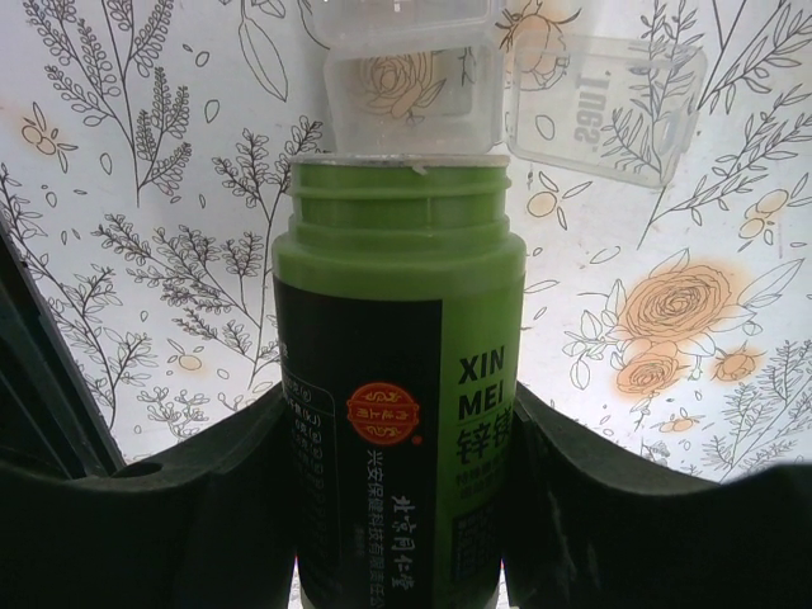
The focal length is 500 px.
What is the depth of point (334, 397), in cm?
8.5
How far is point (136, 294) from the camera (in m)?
0.176
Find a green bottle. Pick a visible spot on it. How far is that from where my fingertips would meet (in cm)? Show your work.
Where the fingertips would meet: pixel (401, 374), depth ≈ 14.9 cm
Green bottle: pixel (399, 256), depth ≈ 7.7 cm
Ahead = object depth - fingertip depth = 7.7 - 14.9 = -7.2 cm
Right of the fingertips ≈ 0.0 cm
Down from the fingertips ≈ -2.7 cm
Straight-line distance = sqrt(ahead^2 + right^2 + down^2) = sqrt((-7.2)^2 + 0.0^2 + (-2.7)^2) = 7.7 cm
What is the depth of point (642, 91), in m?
0.136
